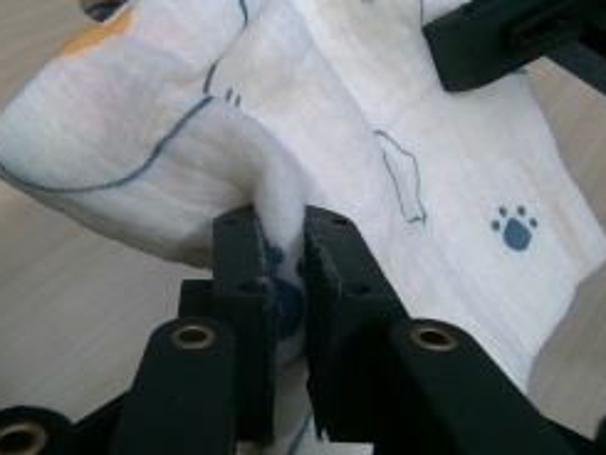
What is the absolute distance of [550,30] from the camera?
0.536 ft

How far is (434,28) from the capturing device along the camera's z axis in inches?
6.31

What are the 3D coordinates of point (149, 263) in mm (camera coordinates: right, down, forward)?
(-92, 22, 314)

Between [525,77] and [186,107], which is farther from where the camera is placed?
[525,77]

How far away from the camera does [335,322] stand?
0.078 meters

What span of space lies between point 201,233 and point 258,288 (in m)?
0.027

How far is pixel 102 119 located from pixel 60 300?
23.2 centimetres

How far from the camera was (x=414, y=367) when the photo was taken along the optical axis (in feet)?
0.214

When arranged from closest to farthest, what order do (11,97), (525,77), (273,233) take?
(273,233)
(525,77)
(11,97)

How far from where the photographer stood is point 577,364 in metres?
0.351

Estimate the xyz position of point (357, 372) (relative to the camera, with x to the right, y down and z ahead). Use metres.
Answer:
(0.007, 0.020, 0.078)

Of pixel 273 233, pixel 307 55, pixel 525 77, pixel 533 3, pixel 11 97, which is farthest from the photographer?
pixel 11 97

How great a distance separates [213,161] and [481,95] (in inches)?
4.40

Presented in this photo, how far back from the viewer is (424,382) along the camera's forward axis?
0.063m

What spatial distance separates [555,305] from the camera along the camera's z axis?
0.169m

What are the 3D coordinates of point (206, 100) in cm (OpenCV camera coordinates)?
(-1.8, -2.4, 9.8)

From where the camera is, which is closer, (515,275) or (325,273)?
(325,273)

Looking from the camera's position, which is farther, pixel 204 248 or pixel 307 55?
pixel 307 55

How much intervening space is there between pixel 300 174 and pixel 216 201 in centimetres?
2.0

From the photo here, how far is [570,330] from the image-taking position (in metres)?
0.362

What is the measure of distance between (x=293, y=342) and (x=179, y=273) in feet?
0.761

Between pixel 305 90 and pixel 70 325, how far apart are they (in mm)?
223

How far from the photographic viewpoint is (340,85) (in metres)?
0.135
